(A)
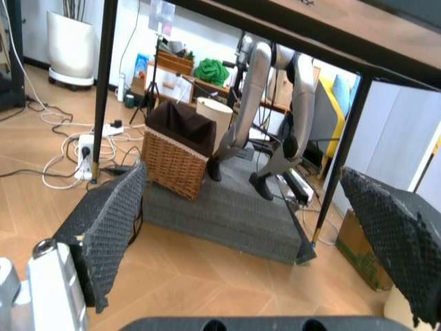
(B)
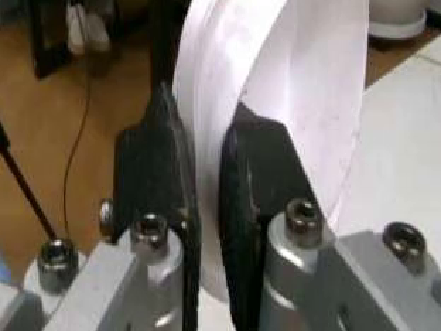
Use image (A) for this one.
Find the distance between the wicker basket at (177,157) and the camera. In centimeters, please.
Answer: Close to 102 centimeters.
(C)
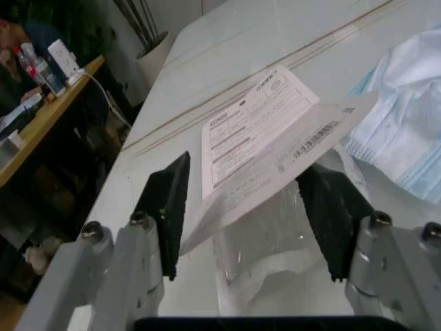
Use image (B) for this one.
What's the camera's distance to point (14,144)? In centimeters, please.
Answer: About 167 centimeters from the camera.
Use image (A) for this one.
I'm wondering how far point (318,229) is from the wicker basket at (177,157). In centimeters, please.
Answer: About 81 centimeters apart.
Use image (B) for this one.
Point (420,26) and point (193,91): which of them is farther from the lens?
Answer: The more distant is point (420,26).
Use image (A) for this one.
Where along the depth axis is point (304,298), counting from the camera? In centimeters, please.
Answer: 96 centimeters.
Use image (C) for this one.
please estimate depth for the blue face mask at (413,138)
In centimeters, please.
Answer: Approximately 14 centimeters.
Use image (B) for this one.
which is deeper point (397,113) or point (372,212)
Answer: The farther one is point (397,113).
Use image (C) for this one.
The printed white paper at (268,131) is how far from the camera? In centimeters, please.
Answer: The depth is 20 centimeters.
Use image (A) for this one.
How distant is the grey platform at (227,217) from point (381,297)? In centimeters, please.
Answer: The distance is about 84 centimeters.
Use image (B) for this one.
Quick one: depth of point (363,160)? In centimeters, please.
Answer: I'd say 41 centimeters.
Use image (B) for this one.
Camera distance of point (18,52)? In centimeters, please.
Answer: Roughly 212 centimeters.
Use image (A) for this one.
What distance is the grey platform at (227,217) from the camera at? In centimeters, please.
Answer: Somewhere near 105 centimeters.
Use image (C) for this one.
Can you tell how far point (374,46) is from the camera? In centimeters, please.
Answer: Close to 21 centimeters.
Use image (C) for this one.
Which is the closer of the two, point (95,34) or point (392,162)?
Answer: Point (392,162), it seems.
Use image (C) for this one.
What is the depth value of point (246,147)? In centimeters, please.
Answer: Looks like 20 centimeters.
